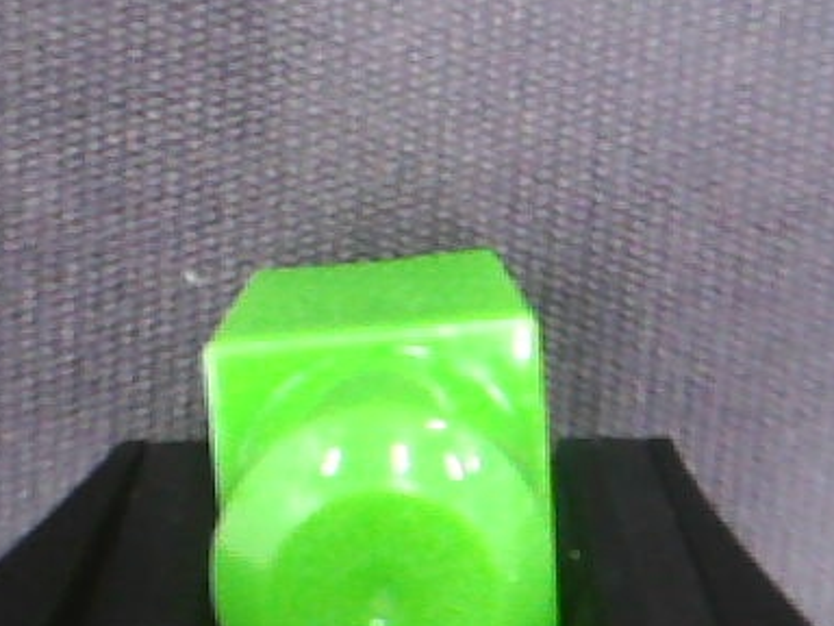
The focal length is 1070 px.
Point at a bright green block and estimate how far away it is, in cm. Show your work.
Location: (383, 564)
Edges: (221, 524), (550, 507)
Span in pixels = √((550 - 221)² + (524 - 507)²) = 329 px
Real span ≈ 2.7 cm
Distance from the camera = focal length × real span / span in pixels = 1070 × 2.7 / 329 = 8.8 cm
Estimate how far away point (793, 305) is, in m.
0.136
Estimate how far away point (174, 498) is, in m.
0.096
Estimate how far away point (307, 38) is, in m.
0.131
